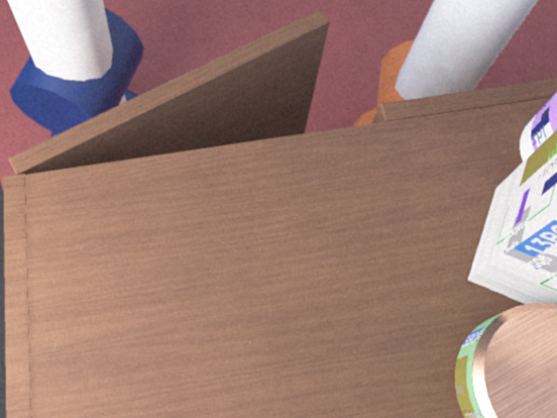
**how much behind the point at (228, 308) is the point at (556, 26)
Answer in mm. No need to be exact. Answer in JSON.**
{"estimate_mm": 583}

**Which is farther out, the point at (246, 139) or the can at (547, 379)? Answer in JSON.**
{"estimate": "point at (246, 139)"}

**Depth of the point at (214, 134) minus depth of the point at (194, 338)? Answer in mm. No need to be exact. Answer in JSON.**
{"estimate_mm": 141}

**Given 1000 millimetres, is the point at (33, 132) nearer the camera than that? Answer in JSON.**
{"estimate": true}

**Estimate the distance between the camera and the point at (378, 415). Answer in mm. No need to be exact. Answer in JSON.**
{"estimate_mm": 327}

